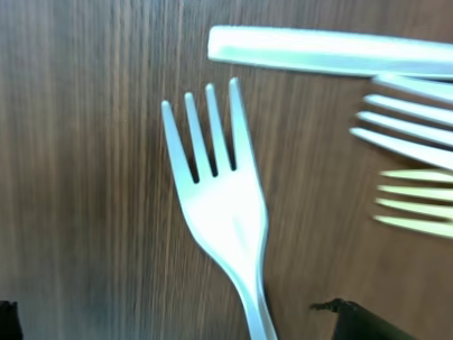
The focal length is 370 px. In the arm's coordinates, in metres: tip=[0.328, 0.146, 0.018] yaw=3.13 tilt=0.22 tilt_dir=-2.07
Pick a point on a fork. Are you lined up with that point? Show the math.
Fork: pixel (221, 200)
Where the gripper would land: (166, 261)
Error right in the picture ~ 0.019 m
Error up in the picture ~ 0.022 m
Picture right, in the arm's axes = (cos(yaw), sin(yaw)) = (cos(3.13), sin(3.13)) = (-1.000, 0.012)
Picture up, in the arm's axes = (-sin(yaw), cos(yaw)) = (-0.012, -1.000)
Move = error right * picture right + error up * picture up = 0.019 * (-1.000, 0.012) + 0.022 * (-0.012, -1.000) = (-0.019, -0.022) m
Goal = tip + move = (0.328, 0.146) + (-0.019, -0.022) = (0.309, 0.124) m
Distance to move = sqrt((-0.019)**2 + (-0.022)**2) = 0.029 m
Lined up (within 0.02 m)? 0.029 >= 0.02, so no
